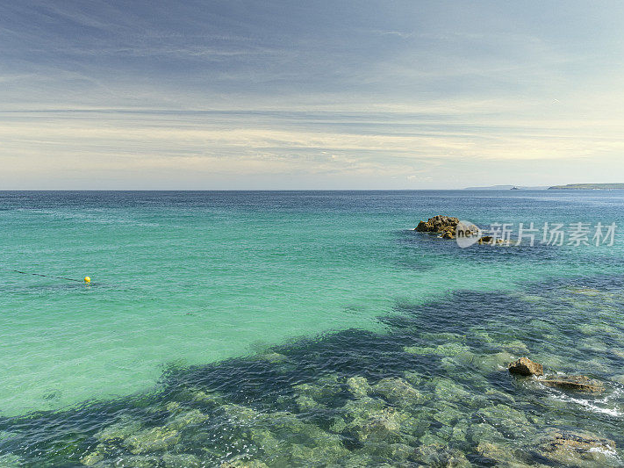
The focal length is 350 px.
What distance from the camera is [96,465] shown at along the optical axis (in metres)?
11.4

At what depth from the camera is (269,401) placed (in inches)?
587

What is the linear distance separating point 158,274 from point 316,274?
16634 mm

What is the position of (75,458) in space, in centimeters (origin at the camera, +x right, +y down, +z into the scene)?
(-811, 769, 1172)

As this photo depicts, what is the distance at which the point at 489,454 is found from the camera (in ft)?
39.5

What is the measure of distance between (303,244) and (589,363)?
4157 cm

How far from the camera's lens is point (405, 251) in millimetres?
50180

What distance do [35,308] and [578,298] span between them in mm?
41629

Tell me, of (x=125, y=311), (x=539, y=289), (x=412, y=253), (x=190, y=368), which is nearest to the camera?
(x=190, y=368)

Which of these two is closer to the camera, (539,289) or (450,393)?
(450,393)

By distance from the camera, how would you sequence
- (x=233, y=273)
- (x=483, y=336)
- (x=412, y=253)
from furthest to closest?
(x=412, y=253), (x=233, y=273), (x=483, y=336)

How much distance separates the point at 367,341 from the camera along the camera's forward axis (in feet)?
69.3

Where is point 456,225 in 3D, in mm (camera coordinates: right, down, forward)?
(27853, -1631, 68961)

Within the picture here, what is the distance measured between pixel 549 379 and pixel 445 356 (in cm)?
447

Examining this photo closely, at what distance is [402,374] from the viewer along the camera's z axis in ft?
56.2

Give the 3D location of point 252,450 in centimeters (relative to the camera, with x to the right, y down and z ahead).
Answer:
(-210, 760, 1224)

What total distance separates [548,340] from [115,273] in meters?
37.8

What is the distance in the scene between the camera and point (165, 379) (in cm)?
1688

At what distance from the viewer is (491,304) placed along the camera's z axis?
2743 centimetres

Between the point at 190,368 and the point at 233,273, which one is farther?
the point at 233,273

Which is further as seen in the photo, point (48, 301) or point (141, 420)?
point (48, 301)

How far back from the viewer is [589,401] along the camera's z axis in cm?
1484

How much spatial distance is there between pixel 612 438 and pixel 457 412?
16.2 feet
